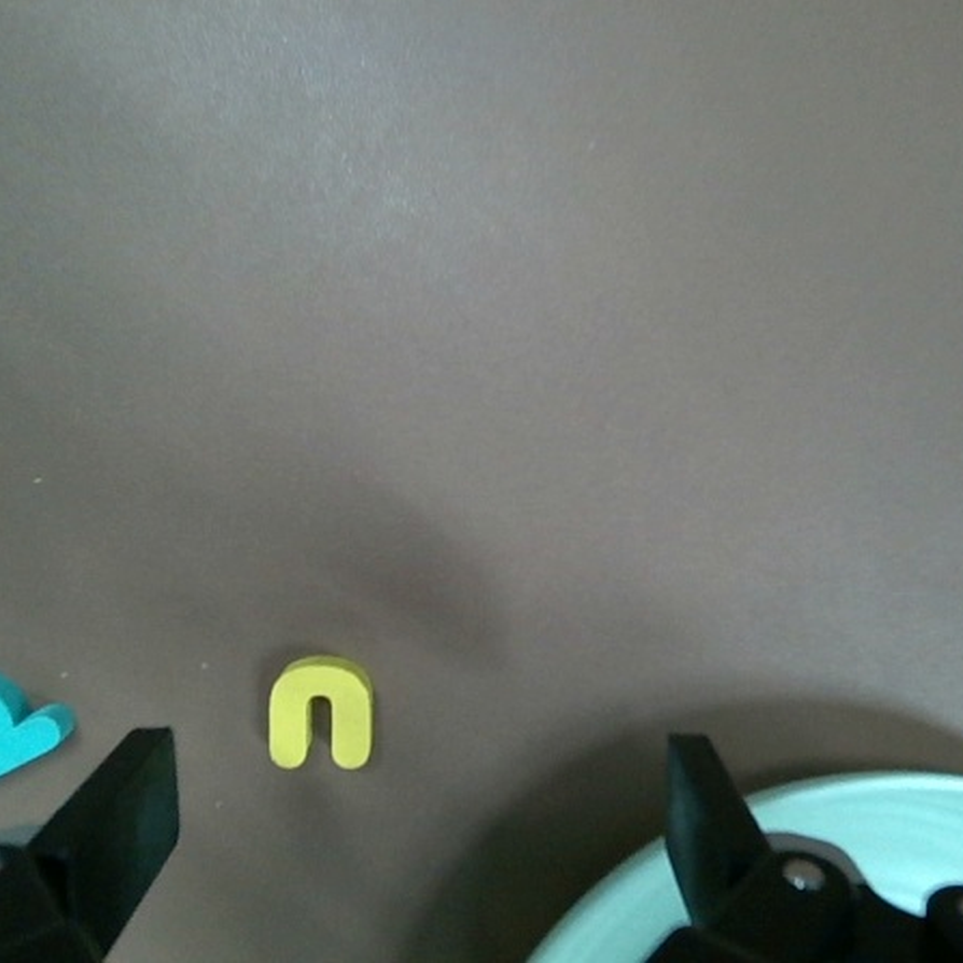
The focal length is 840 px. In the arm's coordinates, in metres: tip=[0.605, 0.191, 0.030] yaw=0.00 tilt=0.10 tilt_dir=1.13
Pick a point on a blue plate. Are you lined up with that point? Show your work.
Blue plate: pixel (920, 832)
Spot straight below the gripper: (430, 694)
Offset right in the image ~ 0.117 m
Offset up in the image ~ -0.034 m
Image right, in the arm's axes = (cos(yaw), sin(yaw)) = (cos(0.00), sin(0.00)) = (1.000, 0.000)
Image up, in the arm's axes = (-sin(yaw), cos(yaw)) = (0.000, 1.000)
Move = offset right * image right + offset up * image up = 0.117 * (1.000, 0.000) + (-0.034) * (0.000, 1.000) = (0.117, -0.034) m
Target = tip + move = (0.605, 0.191) + (0.117, -0.034) = (0.722, 0.157) m
Distance to move = sqrt(0.117**2 + (-0.034)**2) = 0.122 m
Lined up (within 0.02 m)? 0.122 >= 0.02, so no
